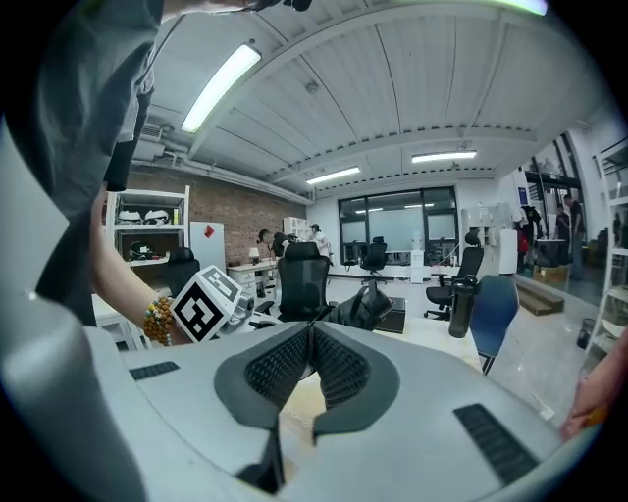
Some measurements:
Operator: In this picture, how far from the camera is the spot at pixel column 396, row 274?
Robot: 12.3 ft
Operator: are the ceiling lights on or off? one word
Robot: on
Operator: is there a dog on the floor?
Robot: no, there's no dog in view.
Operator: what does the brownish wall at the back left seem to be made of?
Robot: brick
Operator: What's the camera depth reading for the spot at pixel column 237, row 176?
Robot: 8.7 ft
